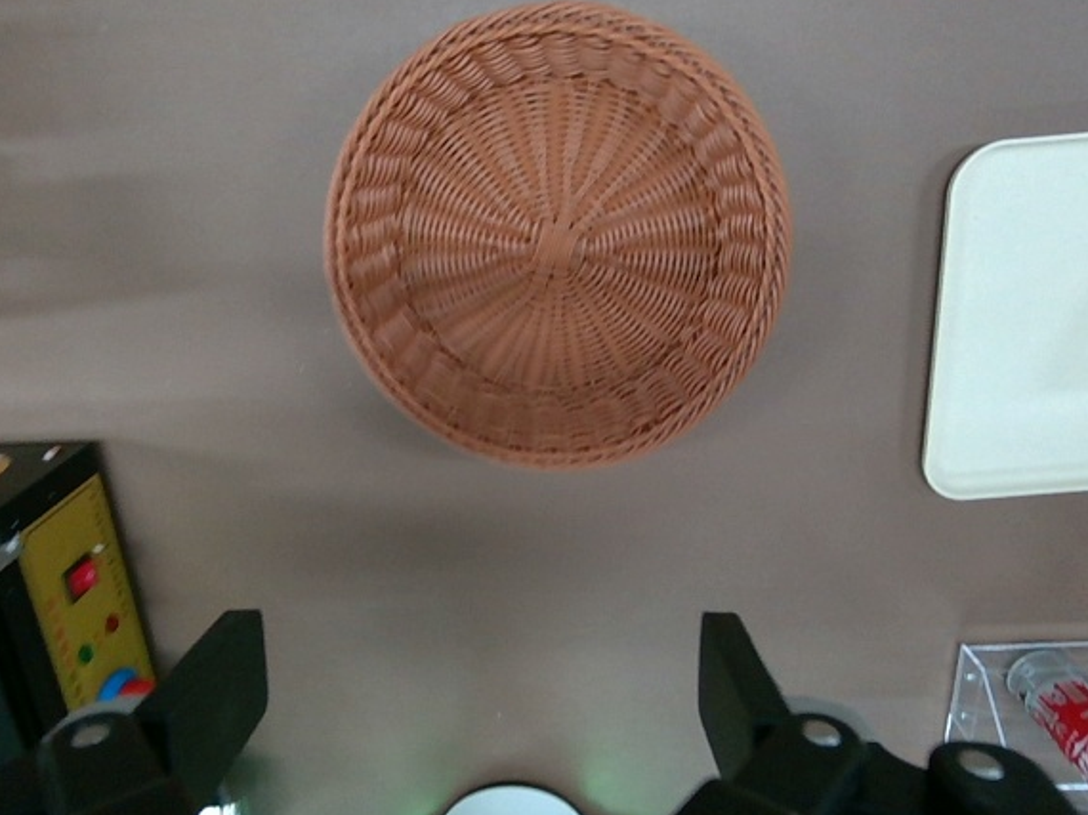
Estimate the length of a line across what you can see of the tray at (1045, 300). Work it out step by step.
Actual size ~ 26.9 cm
Edges: (1035, 138), (1035, 495)
Size in pixels = 495 - 138 = 357 px
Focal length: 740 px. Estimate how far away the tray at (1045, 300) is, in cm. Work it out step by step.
Depth = focal length * actual size / size in pixels = 740 * 26.9 / 357 = 55.8 cm
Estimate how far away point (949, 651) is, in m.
0.631
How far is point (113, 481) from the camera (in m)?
0.588
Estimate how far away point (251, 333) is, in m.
0.545
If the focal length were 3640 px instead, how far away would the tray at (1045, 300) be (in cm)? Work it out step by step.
Depth = focal length * actual size / size in pixels = 3640 * 26.9 / 357 = 274.3 cm
